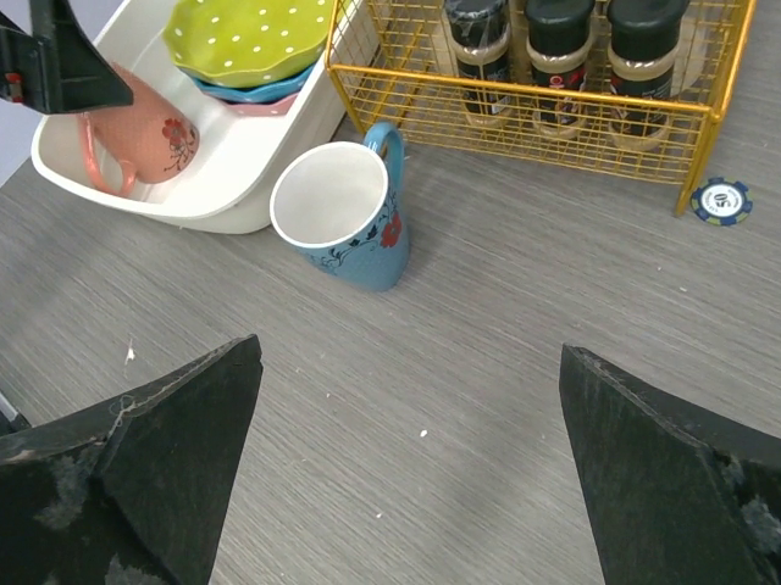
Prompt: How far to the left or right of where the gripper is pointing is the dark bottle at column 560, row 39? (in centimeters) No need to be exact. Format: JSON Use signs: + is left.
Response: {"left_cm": -9}

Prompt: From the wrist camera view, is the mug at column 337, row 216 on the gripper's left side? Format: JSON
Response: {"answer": true}

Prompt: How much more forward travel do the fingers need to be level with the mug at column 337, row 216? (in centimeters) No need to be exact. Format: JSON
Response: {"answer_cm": 21}

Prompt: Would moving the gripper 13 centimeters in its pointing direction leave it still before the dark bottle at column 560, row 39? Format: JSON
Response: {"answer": true}

